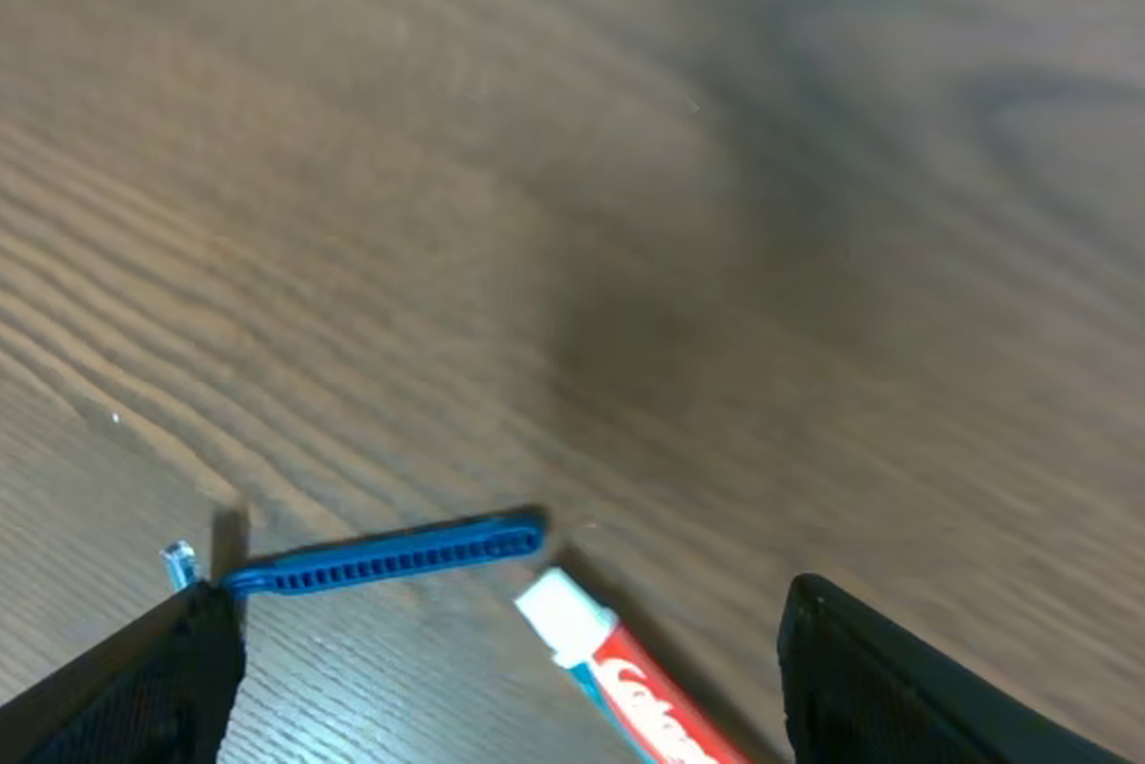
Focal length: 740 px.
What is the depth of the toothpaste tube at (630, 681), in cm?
20.7
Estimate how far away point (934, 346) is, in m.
0.247
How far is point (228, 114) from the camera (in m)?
0.278
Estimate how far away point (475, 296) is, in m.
0.258
